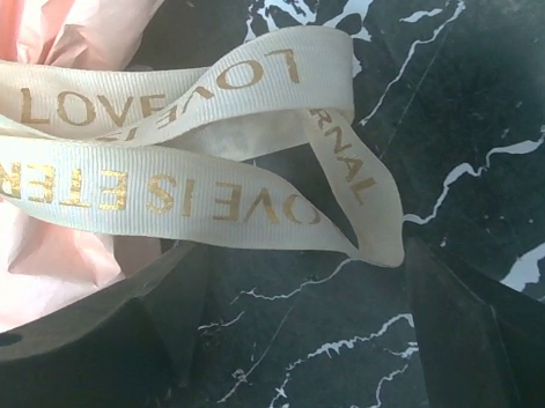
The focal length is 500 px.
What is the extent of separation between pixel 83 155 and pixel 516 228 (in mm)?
129

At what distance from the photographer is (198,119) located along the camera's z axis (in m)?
0.129

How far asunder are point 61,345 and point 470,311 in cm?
6.6

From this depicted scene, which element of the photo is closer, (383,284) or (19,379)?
(19,379)

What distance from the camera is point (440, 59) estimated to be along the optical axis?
148 millimetres

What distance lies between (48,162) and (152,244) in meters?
0.048

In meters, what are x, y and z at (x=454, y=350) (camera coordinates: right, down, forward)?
(0.036, 0.029, 0.099)

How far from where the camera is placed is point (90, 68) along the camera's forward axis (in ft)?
0.489

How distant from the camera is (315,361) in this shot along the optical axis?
0.646 feet

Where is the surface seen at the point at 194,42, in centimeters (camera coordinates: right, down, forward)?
(-2.7, -5.8, 17.9)

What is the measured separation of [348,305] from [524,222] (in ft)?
0.224

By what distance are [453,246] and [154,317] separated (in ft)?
0.338

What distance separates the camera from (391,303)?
17.8 cm

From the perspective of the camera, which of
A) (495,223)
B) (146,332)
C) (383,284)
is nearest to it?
(146,332)

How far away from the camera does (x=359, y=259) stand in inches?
6.95

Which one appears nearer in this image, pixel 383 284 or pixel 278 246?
pixel 278 246

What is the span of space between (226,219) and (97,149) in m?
0.038

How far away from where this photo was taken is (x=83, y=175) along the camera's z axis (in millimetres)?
132

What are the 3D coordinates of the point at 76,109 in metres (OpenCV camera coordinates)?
(-0.053, -0.026, 0.140)

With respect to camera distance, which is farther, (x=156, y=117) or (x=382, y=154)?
(x=382, y=154)

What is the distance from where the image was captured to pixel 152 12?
145 millimetres

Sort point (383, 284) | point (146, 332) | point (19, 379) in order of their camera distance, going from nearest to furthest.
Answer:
1. point (19, 379)
2. point (146, 332)
3. point (383, 284)

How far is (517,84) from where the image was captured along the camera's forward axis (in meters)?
0.142
